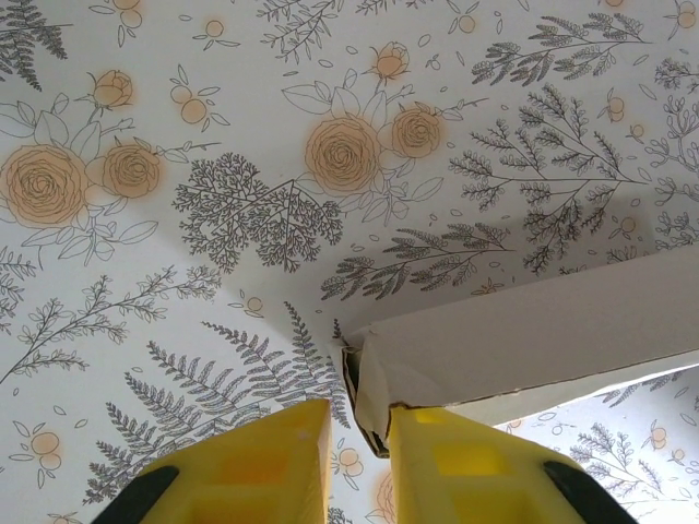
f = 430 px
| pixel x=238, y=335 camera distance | 8.8 inches |
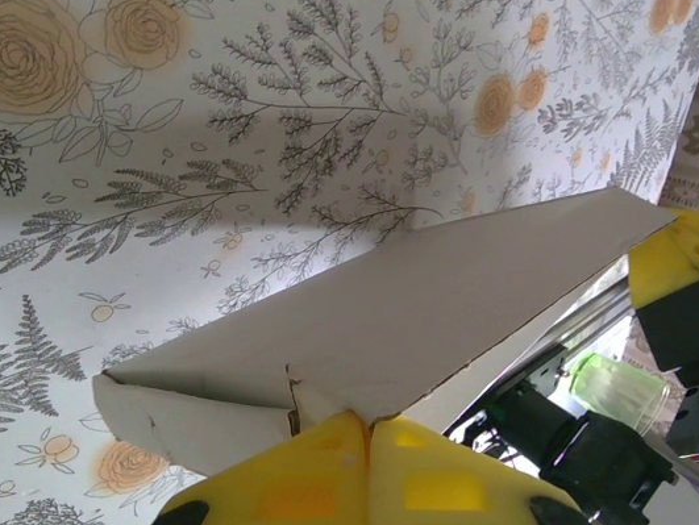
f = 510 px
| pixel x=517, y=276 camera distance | 6.4 inches |
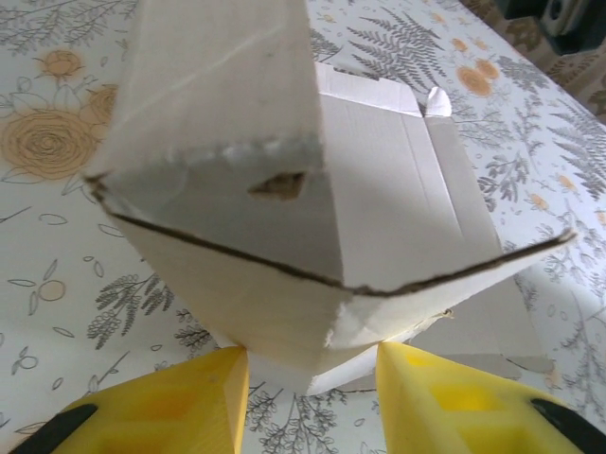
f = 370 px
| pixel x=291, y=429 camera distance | 6.3 inches |
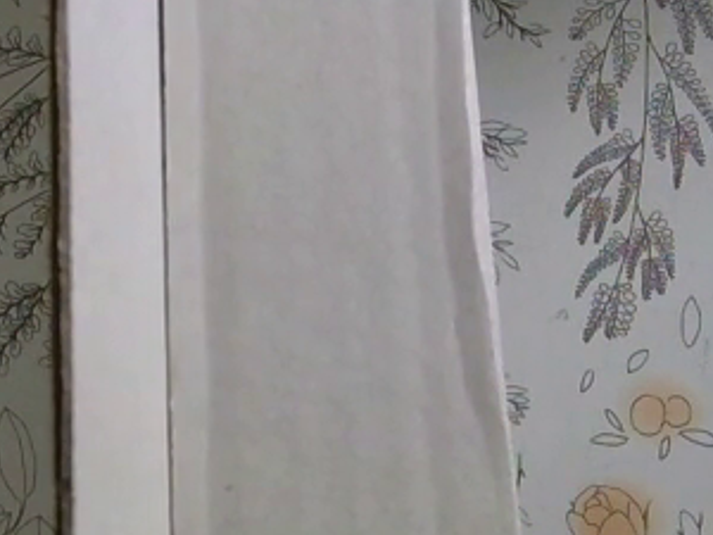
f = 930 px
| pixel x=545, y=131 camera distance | 8.6 inches |
